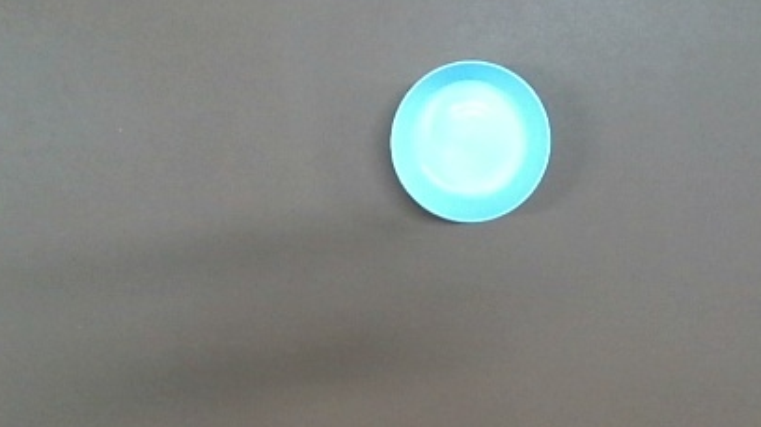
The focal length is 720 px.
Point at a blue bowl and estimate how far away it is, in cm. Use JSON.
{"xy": [469, 146], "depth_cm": 57.6}
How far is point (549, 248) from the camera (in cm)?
60.0
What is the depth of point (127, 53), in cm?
57.8
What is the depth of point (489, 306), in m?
0.61
